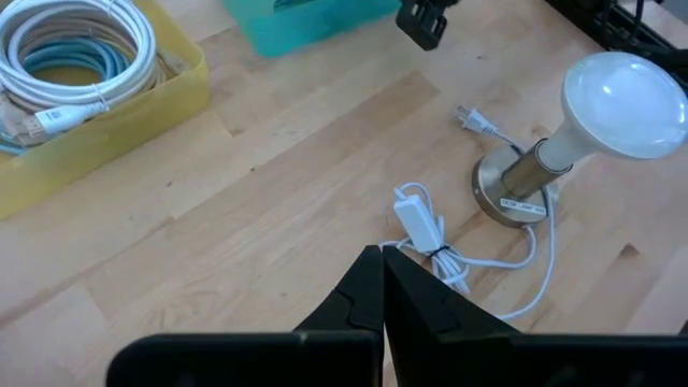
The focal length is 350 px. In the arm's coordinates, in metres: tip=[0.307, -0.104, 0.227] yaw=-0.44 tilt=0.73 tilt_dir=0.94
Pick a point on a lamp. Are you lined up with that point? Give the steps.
Lamp: pixel (591, 118)
Spot straight below the gripper: (316, 306)
Gap right in the picture ~ 0.183 m
Gap up in the picture ~ 0.120 m
Picture right, in the arm's axes = (cos(yaw), sin(yaw)) = (cos(-0.44), sin(-0.44)) = (0.905, -0.426)
Picture up, in the arm's axes = (-sin(yaw), cos(yaw)) = (0.426, 0.905)
Move = gap right * picture right + gap up * picture up = 0.183 * (0.905, -0.426) + 0.120 * (0.426, 0.905) = (0.217, 0.031) m
Goal = tip + move = (0.307, -0.104) + (0.217, 0.031) = (0.524, -0.073) m
Length of the move = sqrt(0.217**2 + 0.031**2) = 0.219 m
Lined up (within 0.02 m)? 0.219 >= 0.02, so no
